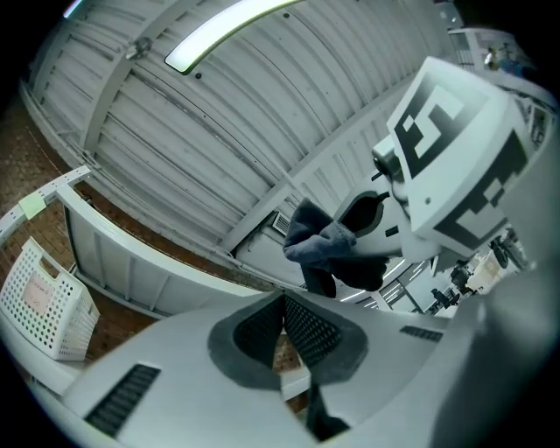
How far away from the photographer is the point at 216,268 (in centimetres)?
134.0

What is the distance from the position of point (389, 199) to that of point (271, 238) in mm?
1349

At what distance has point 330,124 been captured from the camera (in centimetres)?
113.2

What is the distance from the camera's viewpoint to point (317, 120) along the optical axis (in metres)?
1.091

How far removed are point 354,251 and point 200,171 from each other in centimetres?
142.4

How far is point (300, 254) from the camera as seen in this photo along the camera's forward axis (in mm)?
128

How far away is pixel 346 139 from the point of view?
3.658 ft

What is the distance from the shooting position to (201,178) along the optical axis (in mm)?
1158

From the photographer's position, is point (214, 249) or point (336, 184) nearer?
point (214, 249)

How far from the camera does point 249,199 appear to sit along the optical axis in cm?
141.6

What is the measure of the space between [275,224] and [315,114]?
1184mm

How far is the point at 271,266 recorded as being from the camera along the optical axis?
5.325 ft

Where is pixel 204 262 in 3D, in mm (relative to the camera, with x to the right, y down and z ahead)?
(-806, 411, 1256)

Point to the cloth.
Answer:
(321, 247)

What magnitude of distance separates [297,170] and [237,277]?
1.397 m

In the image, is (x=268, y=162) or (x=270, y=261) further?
(x=270, y=261)

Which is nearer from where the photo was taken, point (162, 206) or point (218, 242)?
point (162, 206)

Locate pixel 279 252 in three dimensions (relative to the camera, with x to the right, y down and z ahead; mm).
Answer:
(-10, 331, 1522)
